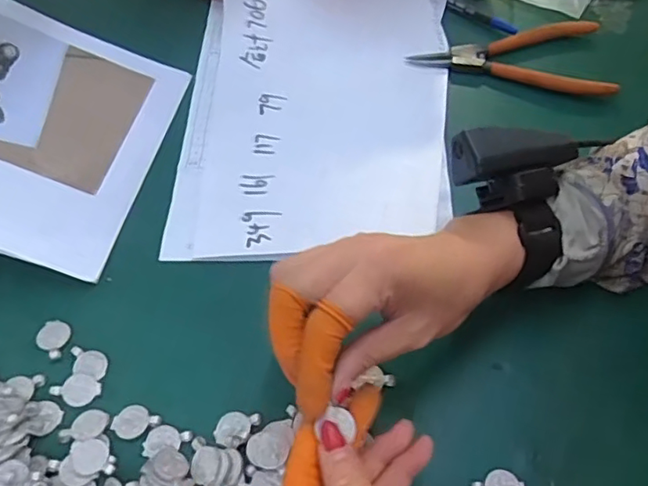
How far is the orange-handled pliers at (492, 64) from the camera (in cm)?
51.9
